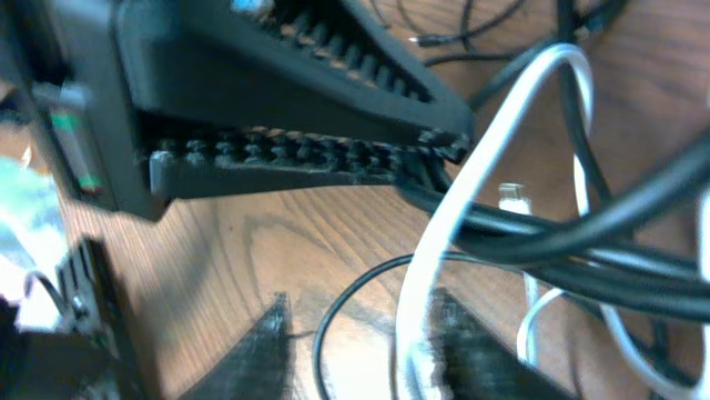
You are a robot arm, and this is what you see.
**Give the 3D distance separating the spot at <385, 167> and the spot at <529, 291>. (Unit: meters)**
About 0.144 meters

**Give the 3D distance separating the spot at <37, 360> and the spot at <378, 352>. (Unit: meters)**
About 0.291 meters

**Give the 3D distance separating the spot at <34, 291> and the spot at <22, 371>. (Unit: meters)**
About 0.143 meters

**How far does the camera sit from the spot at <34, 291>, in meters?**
About 0.395 meters

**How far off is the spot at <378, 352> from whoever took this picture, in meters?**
About 0.225 meters

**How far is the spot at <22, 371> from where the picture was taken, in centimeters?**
About 28.6 centimeters

